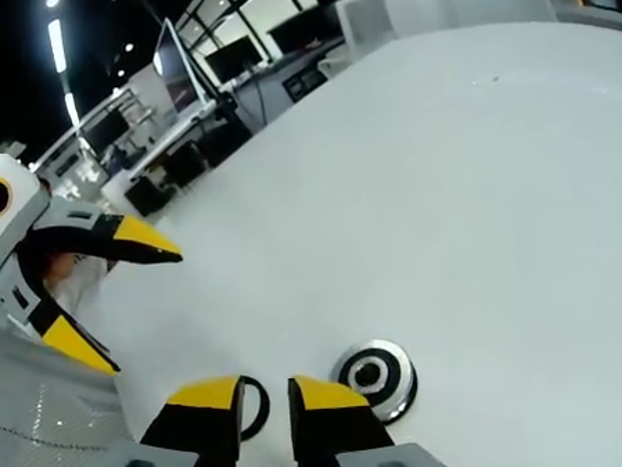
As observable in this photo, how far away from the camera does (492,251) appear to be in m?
0.165

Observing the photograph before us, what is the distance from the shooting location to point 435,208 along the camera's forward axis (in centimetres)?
21.9

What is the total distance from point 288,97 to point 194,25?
9.571 ft

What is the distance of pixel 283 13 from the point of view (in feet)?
8.837

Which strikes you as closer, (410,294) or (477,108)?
(410,294)

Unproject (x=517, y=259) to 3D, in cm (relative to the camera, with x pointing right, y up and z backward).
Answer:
(13.2, -1.6, -15.2)

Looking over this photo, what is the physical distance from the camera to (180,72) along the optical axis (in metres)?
0.578

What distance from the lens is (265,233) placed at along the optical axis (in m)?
0.303

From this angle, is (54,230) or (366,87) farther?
(366,87)

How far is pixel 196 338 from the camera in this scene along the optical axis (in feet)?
0.745

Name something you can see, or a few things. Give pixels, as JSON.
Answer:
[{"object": "ring", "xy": [251, 403]}]

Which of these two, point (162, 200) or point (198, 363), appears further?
point (162, 200)

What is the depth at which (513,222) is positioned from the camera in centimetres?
17.1

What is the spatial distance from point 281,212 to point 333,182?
65 millimetres

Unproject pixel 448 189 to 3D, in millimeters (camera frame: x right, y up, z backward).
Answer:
(117, 36, -226)

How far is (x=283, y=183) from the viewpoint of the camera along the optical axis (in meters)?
0.373

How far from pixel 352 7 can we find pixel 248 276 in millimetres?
1561

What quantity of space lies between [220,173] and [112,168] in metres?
3.091
